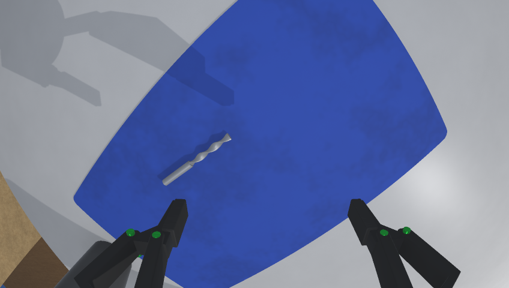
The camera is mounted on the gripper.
how to center the jaws on pixel <313, 93>? left or right, up or down, how much
Give it in millimeters. Digits only. Count right and up as positive.

38, 56

Tell me whether the drill bit is left or right of the end effector.

left

Aligning with pixel <307, 114>. Lateral correction? Vertical correction? Give it in millimeters. Digits only. Positive means right and up.

35, 38

In the wrist cam, what up/down offset separates the end effector's pointing axis from pixel <449, 35>? Give it in millimeters. Digits only. Positive means up.

123

